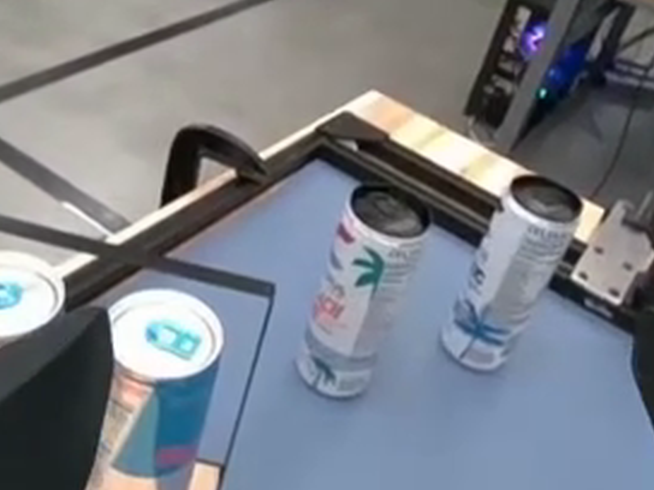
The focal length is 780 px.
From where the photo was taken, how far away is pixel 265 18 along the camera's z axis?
9.388 ft

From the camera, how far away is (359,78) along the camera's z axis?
266.2 cm

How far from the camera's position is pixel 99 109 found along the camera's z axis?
211.1 centimetres

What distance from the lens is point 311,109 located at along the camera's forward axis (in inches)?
94.30

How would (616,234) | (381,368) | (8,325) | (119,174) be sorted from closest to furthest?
1. (8,325)
2. (381,368)
3. (616,234)
4. (119,174)

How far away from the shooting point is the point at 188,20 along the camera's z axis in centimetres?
270.3

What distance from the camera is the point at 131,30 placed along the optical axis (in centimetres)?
254.1

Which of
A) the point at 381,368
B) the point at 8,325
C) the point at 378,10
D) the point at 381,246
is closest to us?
the point at 8,325

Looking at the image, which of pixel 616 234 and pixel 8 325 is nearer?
pixel 8 325

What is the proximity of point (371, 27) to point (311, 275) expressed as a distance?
8.328 ft

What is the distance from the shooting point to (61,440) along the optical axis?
3.53 inches

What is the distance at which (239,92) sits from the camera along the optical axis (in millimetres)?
2367

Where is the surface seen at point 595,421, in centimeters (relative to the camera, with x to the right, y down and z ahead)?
(20.9, 13.8, 62.3)

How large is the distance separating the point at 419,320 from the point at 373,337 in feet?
0.455

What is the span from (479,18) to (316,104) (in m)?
1.370

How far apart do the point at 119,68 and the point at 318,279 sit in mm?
1841

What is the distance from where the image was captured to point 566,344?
0.687 m

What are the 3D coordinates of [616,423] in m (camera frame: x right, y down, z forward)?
(0.227, 0.140, 0.626)

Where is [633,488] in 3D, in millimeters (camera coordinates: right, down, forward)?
(222, 177, 580)

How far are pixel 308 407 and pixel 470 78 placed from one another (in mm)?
2499

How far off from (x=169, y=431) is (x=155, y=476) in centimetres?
3.7

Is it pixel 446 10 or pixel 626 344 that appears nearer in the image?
pixel 626 344

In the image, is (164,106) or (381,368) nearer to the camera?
(381,368)
